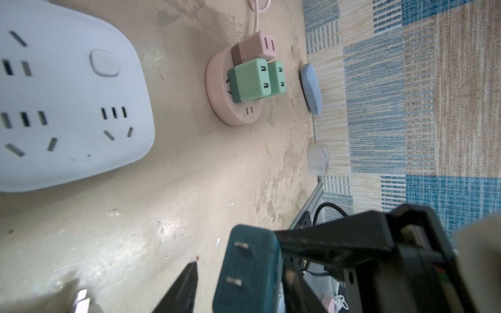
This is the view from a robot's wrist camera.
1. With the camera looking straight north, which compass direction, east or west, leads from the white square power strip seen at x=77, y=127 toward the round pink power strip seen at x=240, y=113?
east
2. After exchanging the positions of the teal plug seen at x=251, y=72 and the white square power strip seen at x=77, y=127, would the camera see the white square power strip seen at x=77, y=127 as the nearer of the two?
no
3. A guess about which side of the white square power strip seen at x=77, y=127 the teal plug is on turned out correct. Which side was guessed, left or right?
right
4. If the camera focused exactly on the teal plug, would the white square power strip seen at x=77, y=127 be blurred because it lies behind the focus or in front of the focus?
in front of the focus
